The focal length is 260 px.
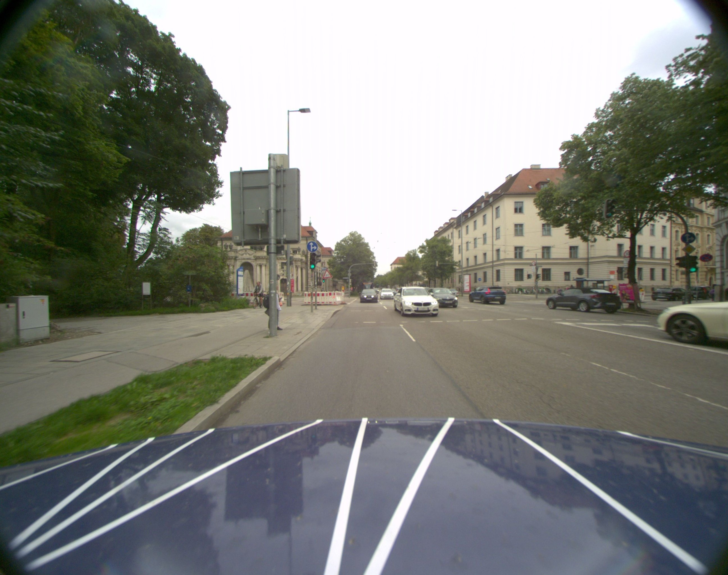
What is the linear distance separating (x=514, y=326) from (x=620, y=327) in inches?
146

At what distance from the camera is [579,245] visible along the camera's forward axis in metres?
46.5

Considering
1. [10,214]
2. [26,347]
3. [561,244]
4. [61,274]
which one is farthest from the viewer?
[561,244]

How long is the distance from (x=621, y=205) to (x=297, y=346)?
18318 mm

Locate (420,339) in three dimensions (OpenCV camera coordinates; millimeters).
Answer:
(1675, 1476, 7735)

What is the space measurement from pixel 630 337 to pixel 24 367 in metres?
14.5

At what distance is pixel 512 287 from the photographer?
46.6 metres

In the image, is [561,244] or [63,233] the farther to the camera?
[561,244]

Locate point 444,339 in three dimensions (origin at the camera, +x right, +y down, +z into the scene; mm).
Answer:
(2372, 1462, 7638)

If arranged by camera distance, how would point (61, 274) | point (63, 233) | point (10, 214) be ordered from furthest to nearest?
point (63, 233)
point (61, 274)
point (10, 214)

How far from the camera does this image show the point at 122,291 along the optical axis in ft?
50.2

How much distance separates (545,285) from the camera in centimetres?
4674

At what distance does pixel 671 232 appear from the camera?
50.3 meters

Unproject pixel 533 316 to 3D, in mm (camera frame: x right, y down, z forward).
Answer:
(8389, 1314, 12792)

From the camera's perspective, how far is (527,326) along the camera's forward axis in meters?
9.39

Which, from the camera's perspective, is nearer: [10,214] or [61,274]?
[10,214]

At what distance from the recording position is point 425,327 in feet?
32.4

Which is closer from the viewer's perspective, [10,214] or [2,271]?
[10,214]

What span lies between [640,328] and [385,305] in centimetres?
1573

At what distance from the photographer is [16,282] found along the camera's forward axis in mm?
6092

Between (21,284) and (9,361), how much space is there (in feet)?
6.41

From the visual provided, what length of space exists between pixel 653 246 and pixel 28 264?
249ft

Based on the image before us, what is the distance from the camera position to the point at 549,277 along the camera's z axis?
47.4m
